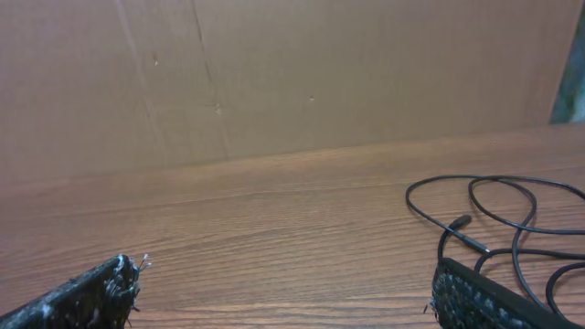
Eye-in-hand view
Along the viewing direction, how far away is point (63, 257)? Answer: 41.9 cm
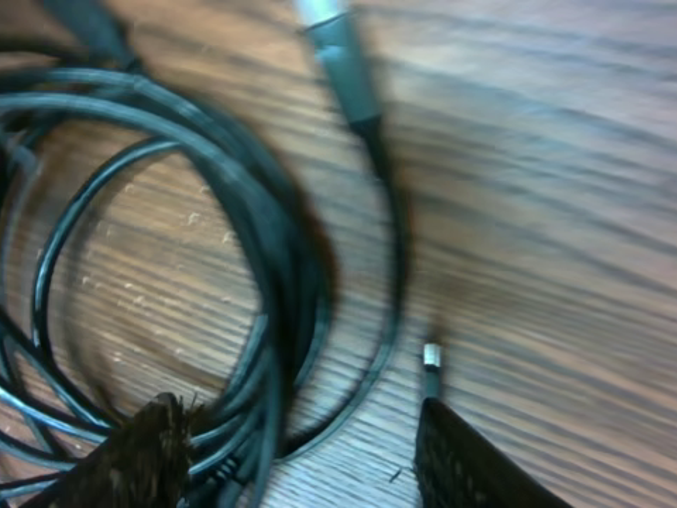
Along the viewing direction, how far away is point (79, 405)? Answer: 15.2 cm
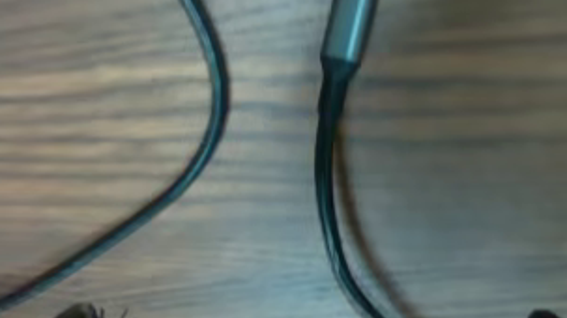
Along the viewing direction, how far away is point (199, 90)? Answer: 18.1 cm
